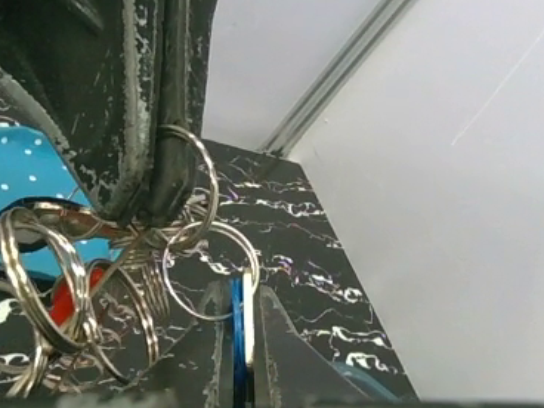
The camera sees the spot at pixel (501, 314) at a depth of 0.702 m.
The camera sees the spot at pixel (407, 349) at a depth of 0.797 m.
The camera sees the spot at pixel (351, 287) at a depth of 0.847 m.
The camera sees the spot at pixel (71, 3) at a depth of 0.116 m.
The camera sees the spot at pixel (192, 271) at a depth of 0.669 m.
The camera sees the spot at pixel (444, 221) at a depth of 0.779 m.
